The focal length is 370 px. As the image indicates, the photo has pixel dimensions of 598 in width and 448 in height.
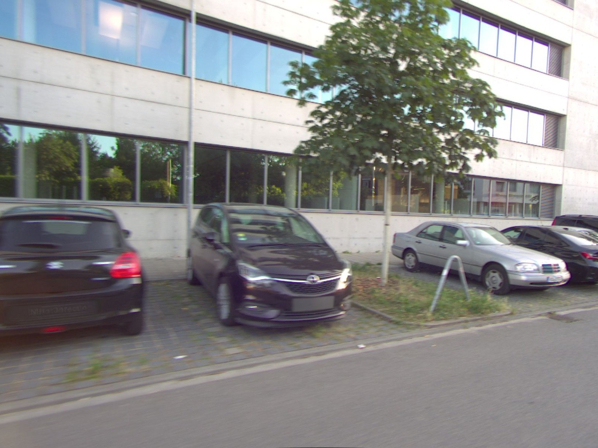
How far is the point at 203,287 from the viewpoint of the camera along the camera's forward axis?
282 inches

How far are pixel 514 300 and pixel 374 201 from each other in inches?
1412

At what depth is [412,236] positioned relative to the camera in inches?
390

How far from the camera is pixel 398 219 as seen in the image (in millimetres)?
14388

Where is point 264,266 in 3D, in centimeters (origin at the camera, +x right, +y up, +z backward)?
(-41, -50, -452)

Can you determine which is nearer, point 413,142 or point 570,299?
point 413,142

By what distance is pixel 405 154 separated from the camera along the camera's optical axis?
7318 millimetres

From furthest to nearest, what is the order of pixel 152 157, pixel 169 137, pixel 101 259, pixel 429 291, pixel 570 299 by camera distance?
pixel 152 157 → pixel 169 137 → pixel 570 299 → pixel 429 291 → pixel 101 259

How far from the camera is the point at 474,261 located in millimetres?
7966

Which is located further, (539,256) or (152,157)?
(152,157)

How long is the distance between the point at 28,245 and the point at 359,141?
4.80m

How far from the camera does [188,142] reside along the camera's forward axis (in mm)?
10391

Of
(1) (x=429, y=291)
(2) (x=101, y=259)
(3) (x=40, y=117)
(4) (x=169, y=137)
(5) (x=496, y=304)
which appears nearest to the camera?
(2) (x=101, y=259)

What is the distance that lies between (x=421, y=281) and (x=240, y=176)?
9727 mm

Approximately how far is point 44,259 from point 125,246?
0.75 m

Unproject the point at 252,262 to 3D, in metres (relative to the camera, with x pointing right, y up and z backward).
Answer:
(-0.58, -0.47, -4.73)

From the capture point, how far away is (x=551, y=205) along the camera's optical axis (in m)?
18.9

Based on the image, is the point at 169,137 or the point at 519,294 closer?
the point at 519,294

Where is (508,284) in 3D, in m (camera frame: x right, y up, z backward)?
(4.32, -1.20, -7.30)

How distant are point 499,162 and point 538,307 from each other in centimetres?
1211

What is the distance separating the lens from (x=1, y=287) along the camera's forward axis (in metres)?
3.72

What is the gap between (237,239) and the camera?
540 centimetres

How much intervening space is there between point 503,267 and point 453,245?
1.38m
